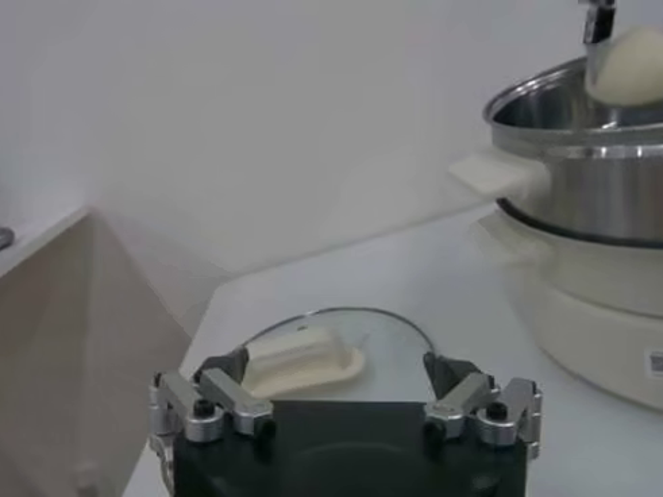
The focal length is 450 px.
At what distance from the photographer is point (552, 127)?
0.438 m

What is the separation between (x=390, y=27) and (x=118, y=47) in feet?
1.271

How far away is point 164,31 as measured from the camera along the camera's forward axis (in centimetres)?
62.0

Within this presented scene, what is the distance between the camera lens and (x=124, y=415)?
2.981 ft

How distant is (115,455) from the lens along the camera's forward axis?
958 millimetres

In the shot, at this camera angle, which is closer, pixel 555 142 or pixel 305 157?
pixel 555 142

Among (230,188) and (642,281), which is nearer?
(642,281)

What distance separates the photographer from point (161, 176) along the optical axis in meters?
0.706

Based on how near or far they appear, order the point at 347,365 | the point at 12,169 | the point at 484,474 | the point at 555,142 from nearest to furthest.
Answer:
the point at 484,474 < the point at 555,142 < the point at 347,365 < the point at 12,169

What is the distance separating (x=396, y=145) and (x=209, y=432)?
1.956 feet

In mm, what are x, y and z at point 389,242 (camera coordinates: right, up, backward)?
(93, 9, -718)

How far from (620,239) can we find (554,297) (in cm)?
8.7

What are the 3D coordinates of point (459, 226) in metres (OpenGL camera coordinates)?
(0.198, 0.034, -0.694)

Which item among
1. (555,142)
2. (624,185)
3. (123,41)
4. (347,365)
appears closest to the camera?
(624,185)

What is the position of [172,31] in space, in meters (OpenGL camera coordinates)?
(-0.224, 0.303, -0.620)

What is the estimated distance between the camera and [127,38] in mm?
624

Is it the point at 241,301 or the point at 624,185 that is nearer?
the point at 624,185

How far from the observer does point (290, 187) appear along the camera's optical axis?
71.1cm

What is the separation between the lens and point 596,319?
1.061 ft

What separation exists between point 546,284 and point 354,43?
436 millimetres

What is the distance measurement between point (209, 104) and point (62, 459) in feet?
2.835

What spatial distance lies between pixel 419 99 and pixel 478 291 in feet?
0.975

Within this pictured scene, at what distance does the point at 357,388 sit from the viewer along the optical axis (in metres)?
0.443
